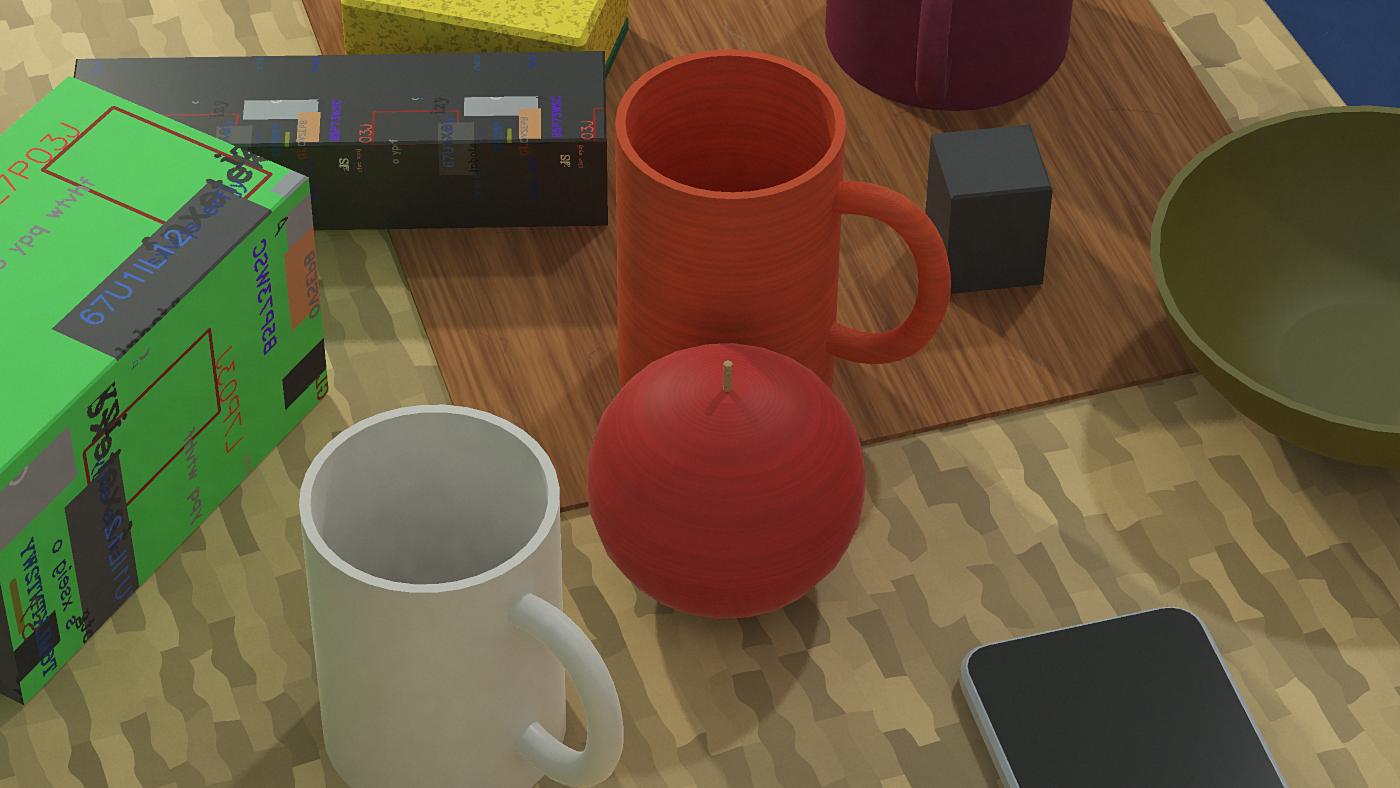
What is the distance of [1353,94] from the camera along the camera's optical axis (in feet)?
8.03

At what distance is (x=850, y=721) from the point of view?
1.03 metres

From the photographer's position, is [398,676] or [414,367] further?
[414,367]

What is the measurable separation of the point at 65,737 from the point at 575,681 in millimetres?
171

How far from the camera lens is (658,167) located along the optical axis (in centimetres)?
109.9

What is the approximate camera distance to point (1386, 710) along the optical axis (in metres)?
1.03

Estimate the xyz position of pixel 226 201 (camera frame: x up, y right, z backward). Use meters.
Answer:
(0.057, -0.141, -1.050)

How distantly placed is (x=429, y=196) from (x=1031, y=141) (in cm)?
19.9

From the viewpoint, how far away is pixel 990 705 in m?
1.02

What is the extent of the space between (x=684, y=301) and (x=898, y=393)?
9.3 centimetres

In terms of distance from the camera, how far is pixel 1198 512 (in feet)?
3.57

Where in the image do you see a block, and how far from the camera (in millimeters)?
(990, 206), 1129 millimeters

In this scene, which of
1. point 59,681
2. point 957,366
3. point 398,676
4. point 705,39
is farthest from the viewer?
point 705,39

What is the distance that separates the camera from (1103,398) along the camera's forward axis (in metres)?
1.12

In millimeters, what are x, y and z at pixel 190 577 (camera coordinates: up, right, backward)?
(-56, -154, -1067)

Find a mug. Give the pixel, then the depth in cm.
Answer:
(749, 239), 104.4 cm

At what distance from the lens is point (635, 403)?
1.02 m

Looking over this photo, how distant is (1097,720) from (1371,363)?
181 mm

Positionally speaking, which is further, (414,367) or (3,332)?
(414,367)
